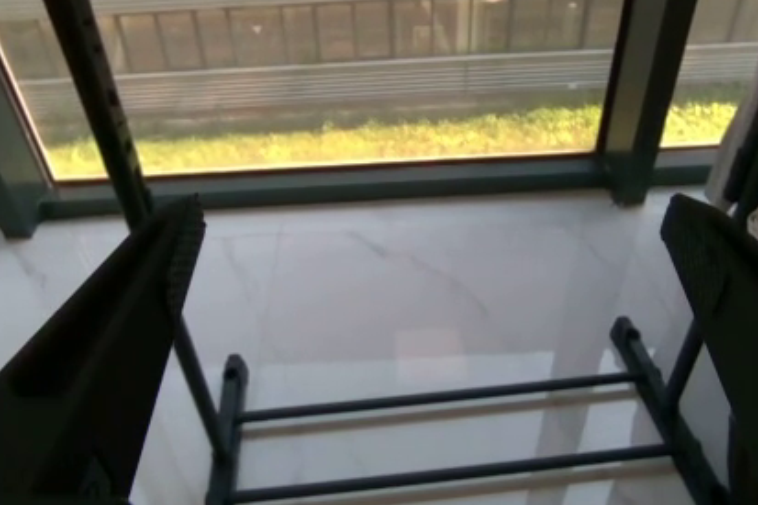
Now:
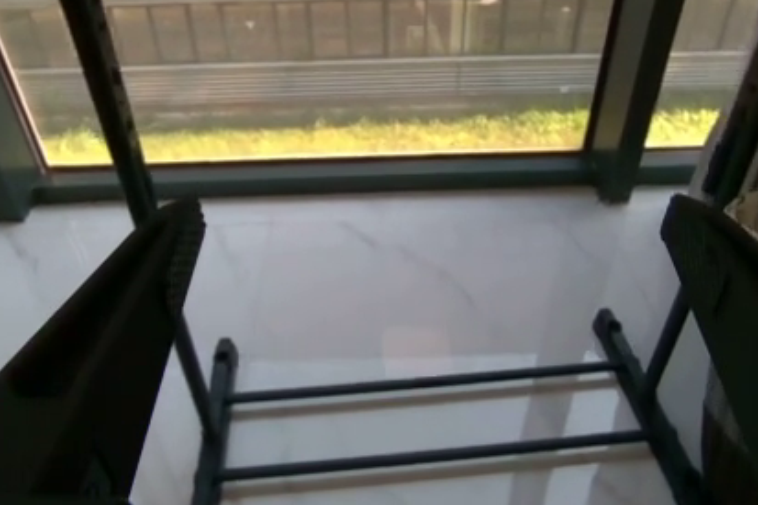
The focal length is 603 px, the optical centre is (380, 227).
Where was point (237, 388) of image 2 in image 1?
[248, 406]
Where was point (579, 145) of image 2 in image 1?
[591, 147]
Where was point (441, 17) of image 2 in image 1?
[447, 16]
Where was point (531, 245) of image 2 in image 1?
[545, 250]
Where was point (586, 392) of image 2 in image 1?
[603, 403]
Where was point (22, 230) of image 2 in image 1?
[30, 246]
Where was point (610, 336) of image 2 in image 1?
[628, 346]
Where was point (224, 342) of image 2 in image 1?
[234, 358]
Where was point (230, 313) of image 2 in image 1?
[239, 328]
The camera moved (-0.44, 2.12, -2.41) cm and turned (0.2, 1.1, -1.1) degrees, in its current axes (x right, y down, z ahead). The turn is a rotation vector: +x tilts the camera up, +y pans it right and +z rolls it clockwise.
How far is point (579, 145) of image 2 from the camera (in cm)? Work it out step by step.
In image 1: (591, 147)
Lens distortion: small
With the camera's turn undone = (591, 147) rotated by (-0.2, -1.1, 1.1) degrees = (579, 154)
Parallax in y = 154 - 145 = 9 px, too small to triangulate
Estimated depth ≈ 149.8 cm
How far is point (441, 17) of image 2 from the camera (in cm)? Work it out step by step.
In image 1: (447, 16)
Lens distortion: small
With the camera's turn undone = (447, 16) rotated by (-0.2, -1.1, 1.1) degrees = (439, 20)
Parallax in y = 20 - 17 = 3 px, too small to triangulate
Estimated depth ≈ 123.4 cm
